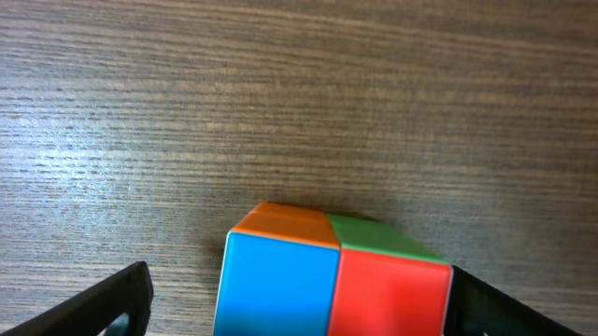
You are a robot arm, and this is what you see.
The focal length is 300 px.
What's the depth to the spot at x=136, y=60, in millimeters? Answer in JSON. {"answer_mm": 117}
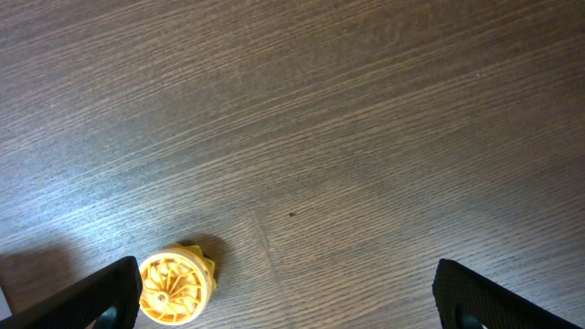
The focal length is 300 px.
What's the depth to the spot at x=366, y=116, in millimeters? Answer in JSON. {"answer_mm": 213}
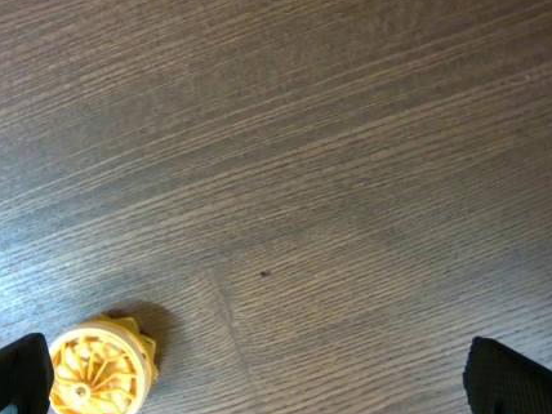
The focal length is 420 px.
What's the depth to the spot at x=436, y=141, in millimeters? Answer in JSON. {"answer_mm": 214}
